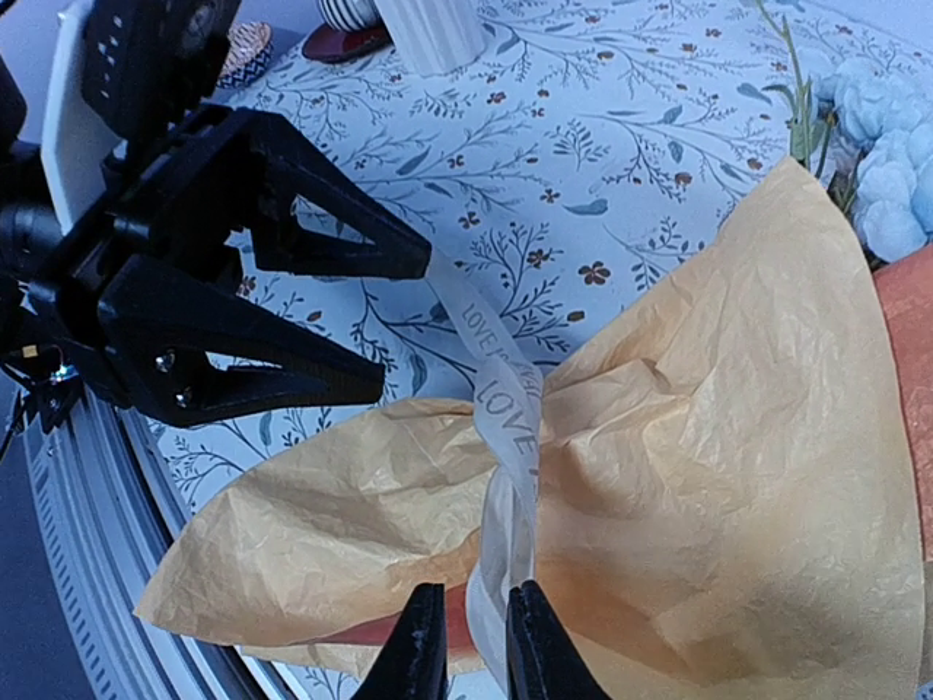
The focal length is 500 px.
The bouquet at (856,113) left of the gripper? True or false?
False.
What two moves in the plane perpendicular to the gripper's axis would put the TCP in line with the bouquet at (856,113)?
Right: 7.4 in; up: 4.6 in.
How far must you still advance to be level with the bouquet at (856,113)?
About 5.5 in.
